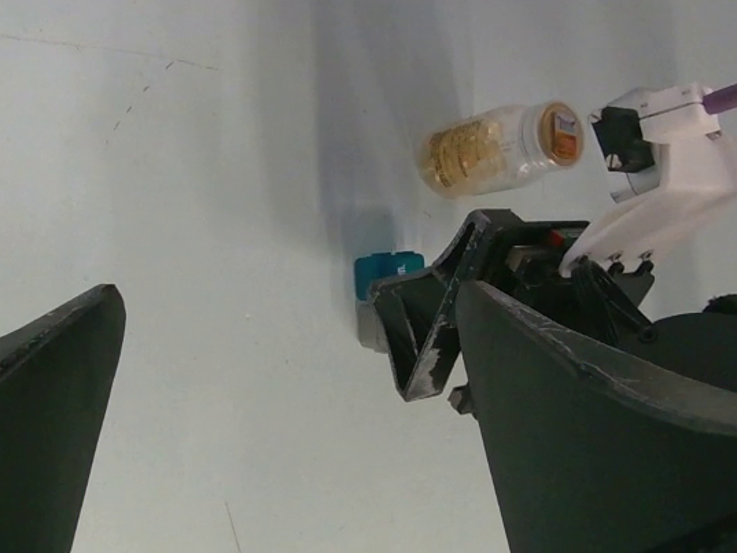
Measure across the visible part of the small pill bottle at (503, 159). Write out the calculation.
Physical size ≈ 4.8 cm
Opposite edges: (491, 109), (511, 188)
Size in the image = √((511 - 491)² + (188 - 109)²) = 81 px
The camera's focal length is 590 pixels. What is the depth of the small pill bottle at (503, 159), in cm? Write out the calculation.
Depth = focal length · physical size / size in the image = 590 · 4.8 / 81 = 35.0 cm
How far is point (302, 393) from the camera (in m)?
0.341
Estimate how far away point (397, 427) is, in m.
0.371
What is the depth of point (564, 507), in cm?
9.0
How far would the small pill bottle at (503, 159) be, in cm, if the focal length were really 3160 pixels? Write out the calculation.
Depth = focal length · physical size / size in the image = 3160 · 4.8 / 81 = 187.3 cm
